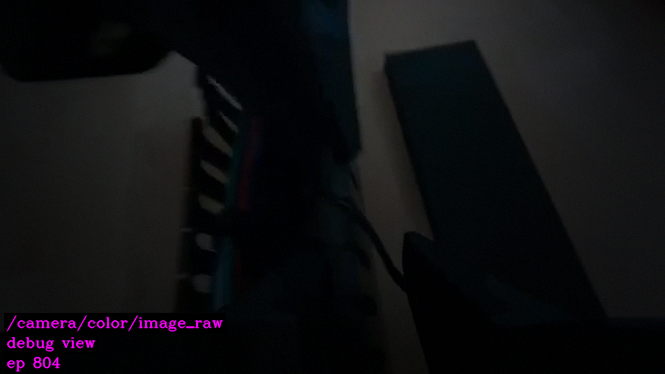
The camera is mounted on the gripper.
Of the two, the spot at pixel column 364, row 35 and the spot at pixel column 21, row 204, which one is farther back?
The spot at pixel column 364, row 35.
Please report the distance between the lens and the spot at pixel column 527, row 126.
About 7.1 inches.
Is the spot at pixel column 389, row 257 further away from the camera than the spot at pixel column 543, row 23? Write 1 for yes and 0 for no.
0
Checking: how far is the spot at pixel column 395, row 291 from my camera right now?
About 5.5 inches.
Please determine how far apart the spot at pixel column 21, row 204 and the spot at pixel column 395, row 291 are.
About 7.6 inches.
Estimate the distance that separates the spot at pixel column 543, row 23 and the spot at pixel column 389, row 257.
About 7.6 inches.
